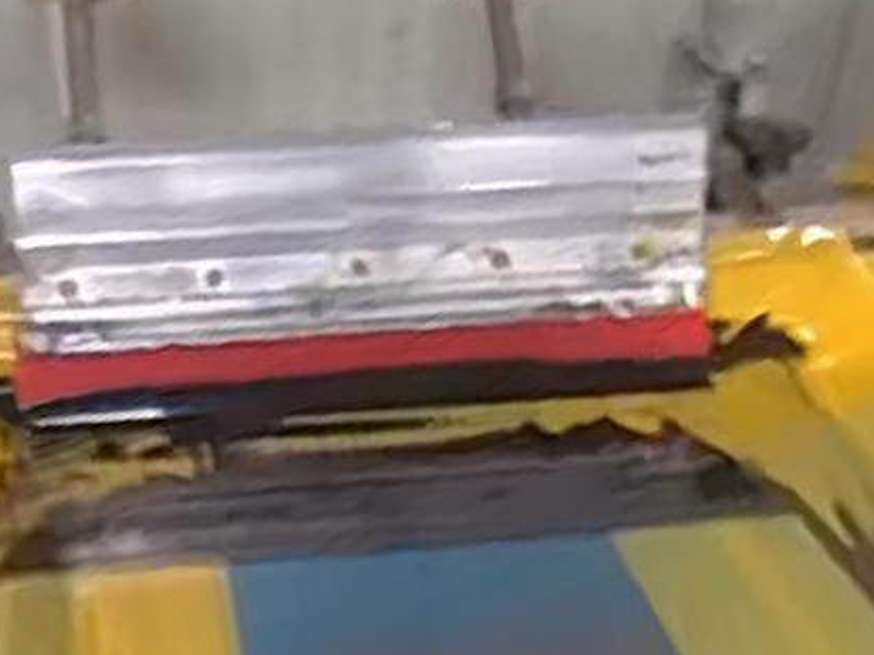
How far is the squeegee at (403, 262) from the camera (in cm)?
79.2
